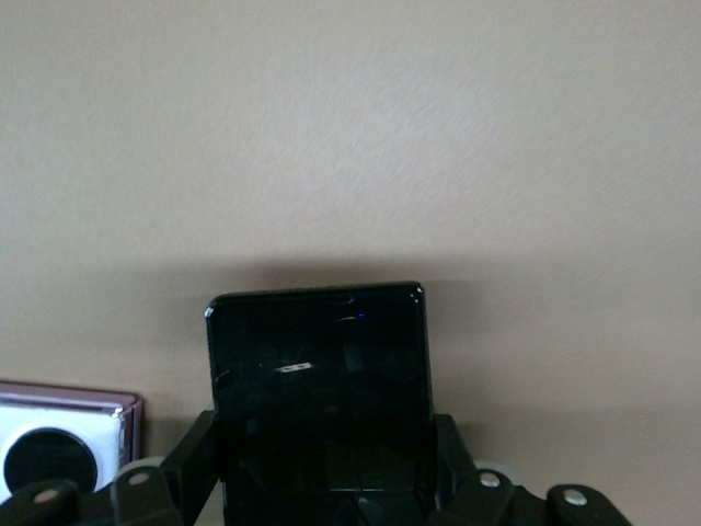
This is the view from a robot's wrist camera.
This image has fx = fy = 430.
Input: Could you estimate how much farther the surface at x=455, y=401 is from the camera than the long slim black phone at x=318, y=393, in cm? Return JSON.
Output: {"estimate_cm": 3.0}
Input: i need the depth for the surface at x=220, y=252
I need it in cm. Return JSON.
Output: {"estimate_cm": 15.4}
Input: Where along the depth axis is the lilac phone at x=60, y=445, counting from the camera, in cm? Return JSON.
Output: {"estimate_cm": 14.6}
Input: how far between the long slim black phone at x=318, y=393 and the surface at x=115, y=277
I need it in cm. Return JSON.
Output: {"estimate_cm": 8.8}
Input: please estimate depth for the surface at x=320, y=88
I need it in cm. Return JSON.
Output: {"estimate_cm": 14.7}
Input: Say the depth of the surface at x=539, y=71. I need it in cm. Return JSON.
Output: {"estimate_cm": 14.6}
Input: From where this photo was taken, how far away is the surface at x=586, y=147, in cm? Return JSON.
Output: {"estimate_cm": 14.9}
